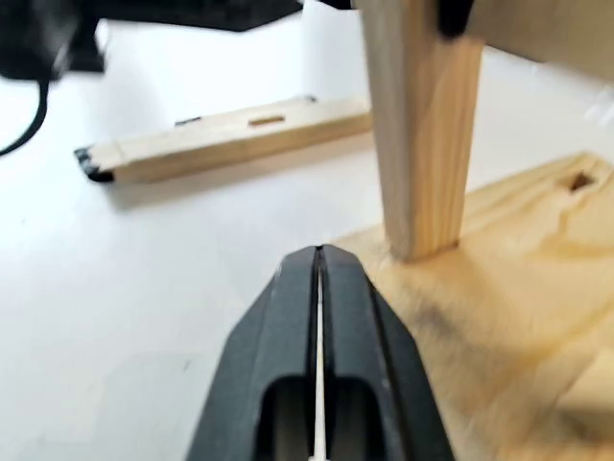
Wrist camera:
| the spot at (288, 294) depth | 2.8 inches |
| the spot at (469, 92) depth estimate | 4.1 inches |
| farther from lens, the spot at (408, 164) or the spot at (334, 128) | the spot at (334, 128) |
| viewer distance to the spot at (270, 129) | 8.8 inches |
